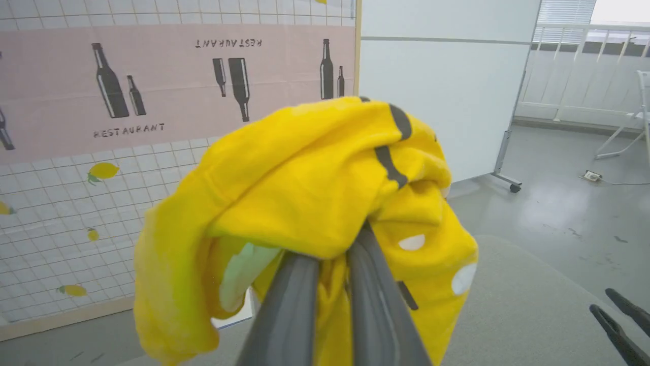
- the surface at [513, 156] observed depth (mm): 2069
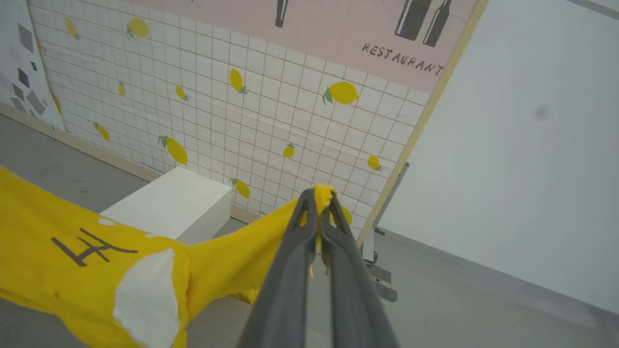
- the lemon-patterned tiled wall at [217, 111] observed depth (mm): 677
